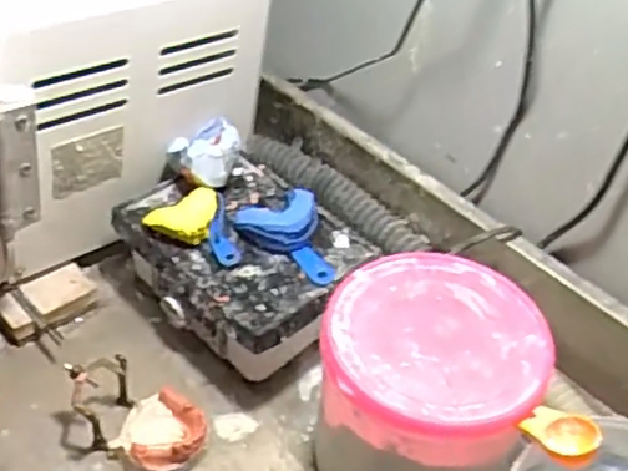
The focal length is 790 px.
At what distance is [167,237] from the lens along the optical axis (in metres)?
0.698

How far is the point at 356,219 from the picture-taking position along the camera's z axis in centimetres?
80.3

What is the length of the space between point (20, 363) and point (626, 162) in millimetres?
542

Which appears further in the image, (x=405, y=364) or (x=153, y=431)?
(x=153, y=431)

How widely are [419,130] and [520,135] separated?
4.32 inches

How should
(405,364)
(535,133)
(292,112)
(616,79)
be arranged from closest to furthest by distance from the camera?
(405,364), (616,79), (535,133), (292,112)

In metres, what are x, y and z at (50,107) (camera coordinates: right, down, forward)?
(-0.211, -0.103, 0.627)

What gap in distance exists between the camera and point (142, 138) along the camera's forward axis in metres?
0.708

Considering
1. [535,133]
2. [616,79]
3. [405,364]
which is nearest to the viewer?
[405,364]

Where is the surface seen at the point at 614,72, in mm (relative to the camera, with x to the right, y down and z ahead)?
(232, -125, 617)

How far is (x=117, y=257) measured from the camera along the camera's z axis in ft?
2.599

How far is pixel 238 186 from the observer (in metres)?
0.771

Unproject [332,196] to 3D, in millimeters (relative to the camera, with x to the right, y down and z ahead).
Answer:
(19, -41, 823)

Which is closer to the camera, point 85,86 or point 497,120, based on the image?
point 85,86

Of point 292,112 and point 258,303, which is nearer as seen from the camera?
point 258,303

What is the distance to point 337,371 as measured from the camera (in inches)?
20.97

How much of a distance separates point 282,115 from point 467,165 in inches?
9.53

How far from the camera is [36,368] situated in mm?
699

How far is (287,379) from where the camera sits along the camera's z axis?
2.342 feet

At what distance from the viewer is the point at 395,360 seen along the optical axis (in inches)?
21.04

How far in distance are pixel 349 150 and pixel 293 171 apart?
0.214ft

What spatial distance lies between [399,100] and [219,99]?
0.174 metres

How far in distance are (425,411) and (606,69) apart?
1.010ft
